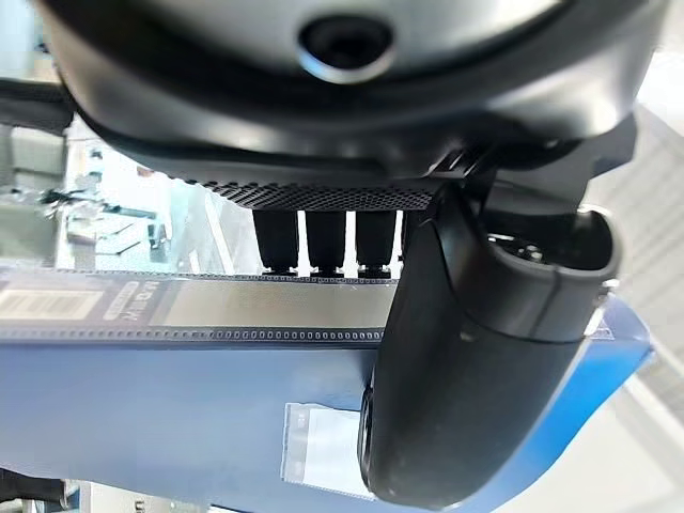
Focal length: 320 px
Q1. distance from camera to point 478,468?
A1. 2.9 inches, roughly.

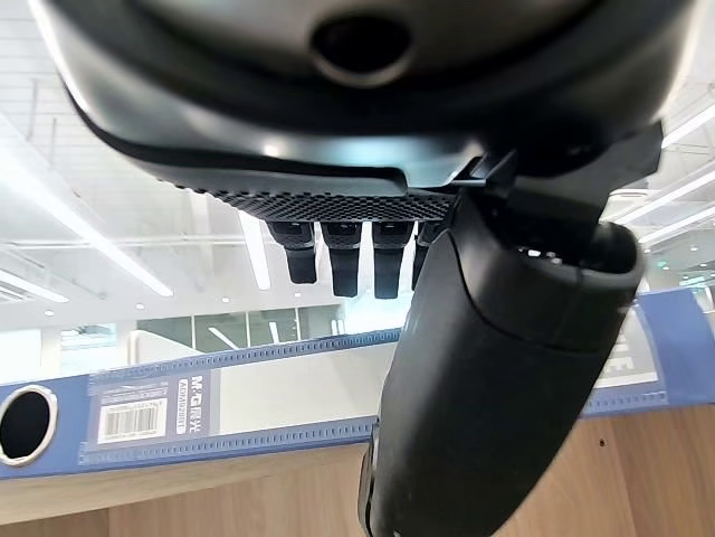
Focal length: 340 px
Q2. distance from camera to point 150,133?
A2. 2.0 inches, roughly.

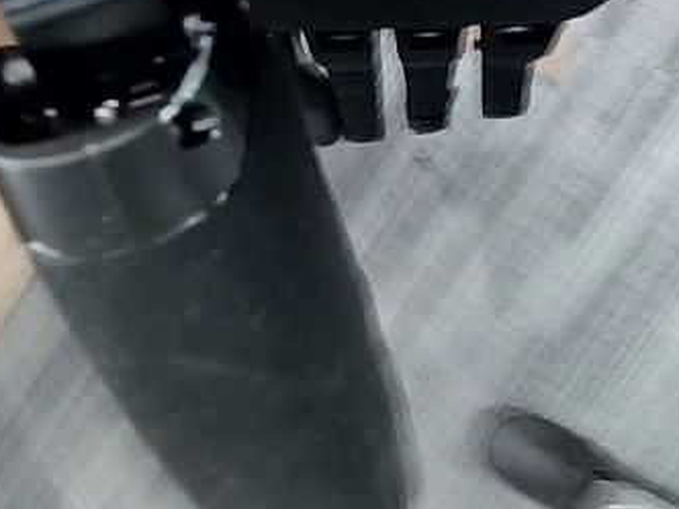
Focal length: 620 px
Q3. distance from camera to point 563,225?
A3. 23.2 inches, roughly.

